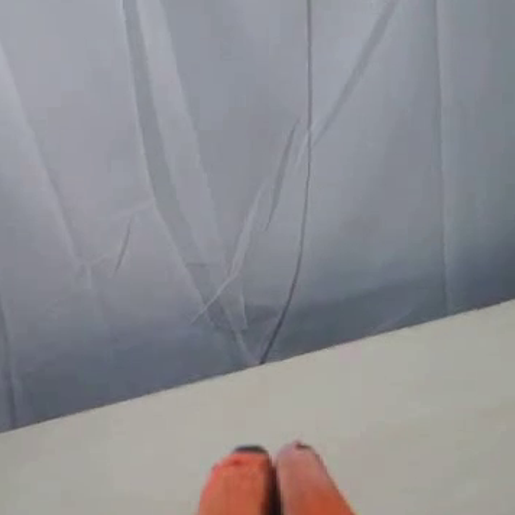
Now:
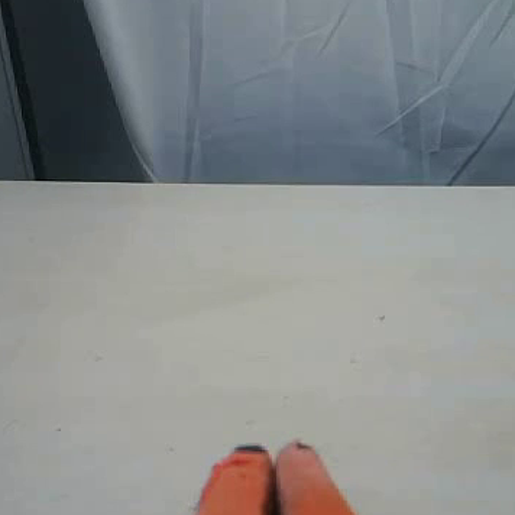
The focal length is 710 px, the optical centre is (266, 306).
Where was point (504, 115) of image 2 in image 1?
[294, 284]
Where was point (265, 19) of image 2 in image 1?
[56, 256]
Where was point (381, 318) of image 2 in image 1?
out of view
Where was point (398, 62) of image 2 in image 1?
[190, 264]
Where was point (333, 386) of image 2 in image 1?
out of view
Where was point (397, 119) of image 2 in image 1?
[202, 309]
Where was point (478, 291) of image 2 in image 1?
hidden
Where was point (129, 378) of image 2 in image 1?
out of view
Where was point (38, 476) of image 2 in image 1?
out of view
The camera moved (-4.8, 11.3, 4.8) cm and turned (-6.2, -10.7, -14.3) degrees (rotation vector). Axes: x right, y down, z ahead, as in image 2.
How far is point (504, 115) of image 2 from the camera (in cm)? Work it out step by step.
Match in image 1: (294, 284)
Lens distortion: small
With the camera's turn undone = (294, 284) rotated by (6.2, 10.7, 14.3) degrees = (444, 230)
Shift in y = 230 - 115 = 115 px
Pixels from centre = 230 - 306 = -76 px
Depth = (focal length * move down - pixels from centre * move ahead) / shift = (710 * 11.3 - (-76) * 4.8) / 115 = (8023 - (-364.8)) / 115 = 8387.8 / 115 = 72.9 cm
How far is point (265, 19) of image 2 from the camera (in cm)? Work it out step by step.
Match in image 1: (56, 256)
Lens distortion: small
With the camera's turn undone = (56, 256) rotated by (6.2, 10.7, 14.3) degrees = (218, 148)
Shift in y = 148 - 19 = 129 px
Pixels from centre = 148 - 306 = -158 px
Depth = (focal length * move down - pixels from centre * move ahead) / shift = (710 * 11.3 - (-158) * 4.8) / 129 = (8023 - (-758.4)) / 129 = 8781.4 / 129 = 68.1 cm
